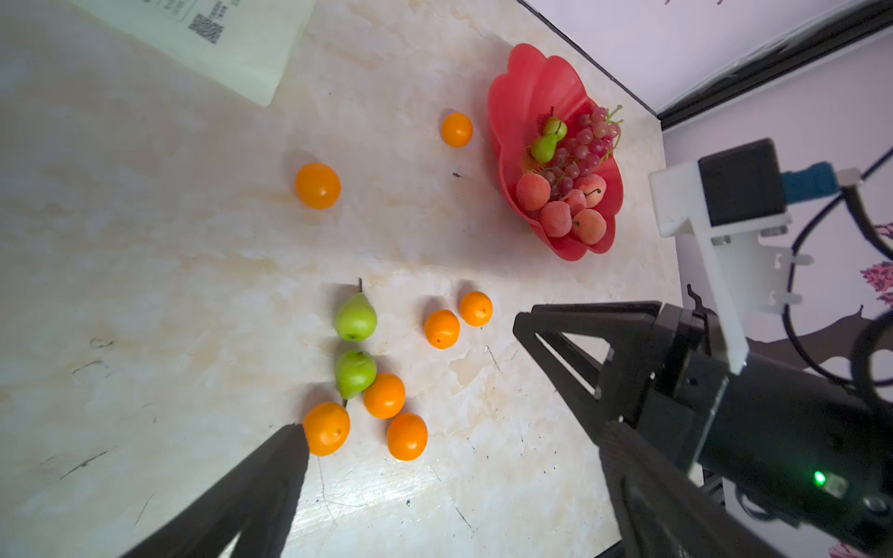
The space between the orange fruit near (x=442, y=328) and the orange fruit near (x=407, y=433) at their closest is 54 millimeters.
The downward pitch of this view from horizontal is 56 degrees.
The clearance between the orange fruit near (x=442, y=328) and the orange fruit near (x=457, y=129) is 163 millimeters.
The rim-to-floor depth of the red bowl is 49 millimeters.
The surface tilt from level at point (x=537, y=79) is 48 degrees.
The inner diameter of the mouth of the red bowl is 228 millimeters.
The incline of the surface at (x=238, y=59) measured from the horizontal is 14 degrees.
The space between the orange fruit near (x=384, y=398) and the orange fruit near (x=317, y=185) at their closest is 128 millimeters.
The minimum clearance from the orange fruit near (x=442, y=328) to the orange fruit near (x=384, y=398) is 42 millimeters.
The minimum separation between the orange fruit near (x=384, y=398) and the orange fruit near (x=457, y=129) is 220 millimeters.
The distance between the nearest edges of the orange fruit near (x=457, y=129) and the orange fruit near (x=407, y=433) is 245 millimeters.
